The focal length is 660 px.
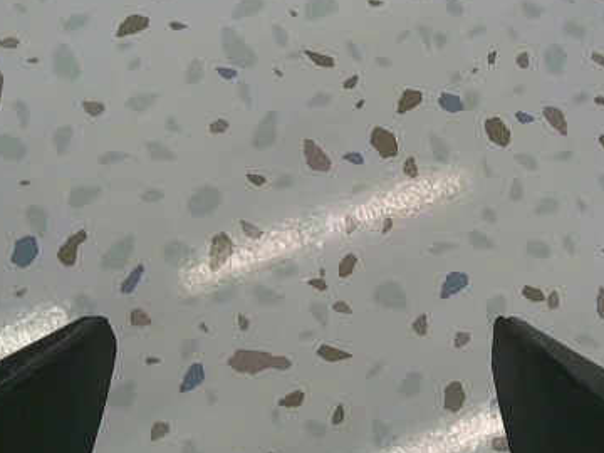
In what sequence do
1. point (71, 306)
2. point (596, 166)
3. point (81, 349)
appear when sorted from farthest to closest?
point (596, 166), point (71, 306), point (81, 349)

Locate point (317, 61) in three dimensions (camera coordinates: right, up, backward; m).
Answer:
(0.009, 0.094, -0.374)

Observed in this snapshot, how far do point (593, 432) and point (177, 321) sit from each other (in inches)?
10.38

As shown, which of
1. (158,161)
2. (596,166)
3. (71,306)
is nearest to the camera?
(71,306)

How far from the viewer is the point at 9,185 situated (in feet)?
1.096

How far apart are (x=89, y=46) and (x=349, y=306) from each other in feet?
0.646

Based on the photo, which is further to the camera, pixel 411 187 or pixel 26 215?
pixel 411 187

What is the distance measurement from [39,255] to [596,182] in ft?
1.035

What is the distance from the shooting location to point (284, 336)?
33.9 centimetres

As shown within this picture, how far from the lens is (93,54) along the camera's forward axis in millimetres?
354

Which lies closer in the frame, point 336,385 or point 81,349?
point 81,349

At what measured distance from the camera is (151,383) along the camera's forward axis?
12.80 inches

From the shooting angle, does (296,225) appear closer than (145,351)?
No

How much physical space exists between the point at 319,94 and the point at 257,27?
52mm

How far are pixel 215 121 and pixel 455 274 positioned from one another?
0.156 meters

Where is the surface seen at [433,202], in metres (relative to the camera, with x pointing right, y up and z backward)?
(0.075, 0.014, -0.367)

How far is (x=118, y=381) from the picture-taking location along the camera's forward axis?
32.3 centimetres

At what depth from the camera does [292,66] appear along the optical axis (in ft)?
1.216

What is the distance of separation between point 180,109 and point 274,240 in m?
0.087

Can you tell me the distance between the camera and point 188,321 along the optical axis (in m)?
0.334

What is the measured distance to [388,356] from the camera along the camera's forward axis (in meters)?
0.345

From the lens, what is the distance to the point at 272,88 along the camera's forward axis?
0.366m

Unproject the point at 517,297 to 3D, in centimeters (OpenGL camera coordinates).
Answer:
(12.2, -4.0, -36.3)
